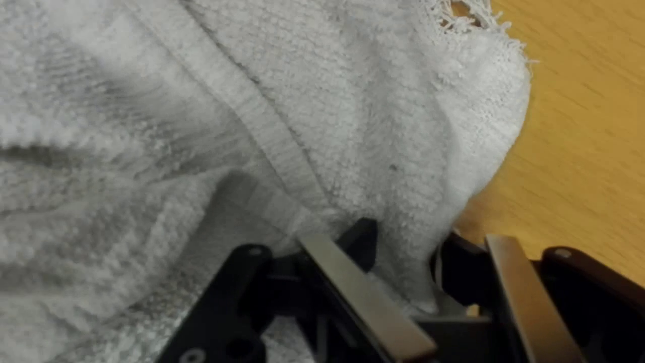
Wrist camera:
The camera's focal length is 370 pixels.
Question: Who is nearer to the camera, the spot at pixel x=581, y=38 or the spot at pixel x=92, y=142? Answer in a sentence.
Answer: It's the spot at pixel x=92, y=142.

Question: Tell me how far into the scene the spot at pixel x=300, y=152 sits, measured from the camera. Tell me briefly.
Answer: Close to 14.2 cm.

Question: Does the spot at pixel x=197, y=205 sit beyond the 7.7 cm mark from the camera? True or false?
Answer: true

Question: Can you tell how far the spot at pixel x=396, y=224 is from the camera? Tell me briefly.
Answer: 14.1 cm or so.

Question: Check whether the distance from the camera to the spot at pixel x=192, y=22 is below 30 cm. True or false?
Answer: true

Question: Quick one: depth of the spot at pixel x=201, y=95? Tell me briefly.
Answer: About 13.8 cm.

